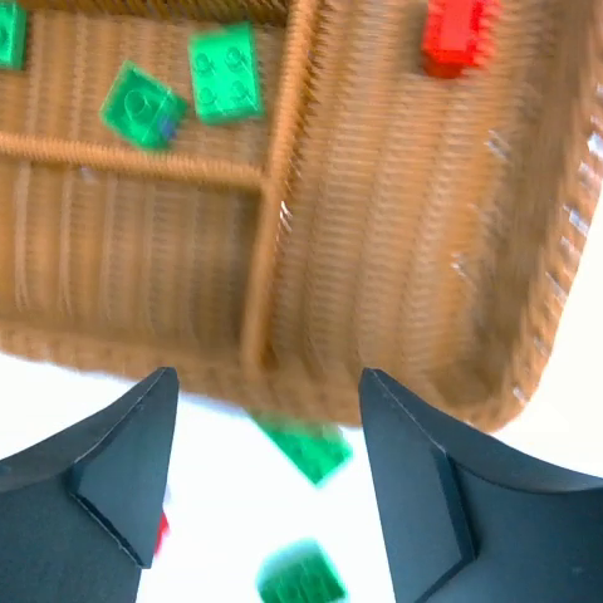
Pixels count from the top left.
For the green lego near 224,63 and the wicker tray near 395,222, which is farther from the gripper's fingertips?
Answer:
The green lego.
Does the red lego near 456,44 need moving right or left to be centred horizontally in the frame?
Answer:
Left.
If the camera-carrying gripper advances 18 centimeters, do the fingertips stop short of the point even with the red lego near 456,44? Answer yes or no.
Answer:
No.
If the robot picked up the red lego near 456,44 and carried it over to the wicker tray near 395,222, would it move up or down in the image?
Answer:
Down.
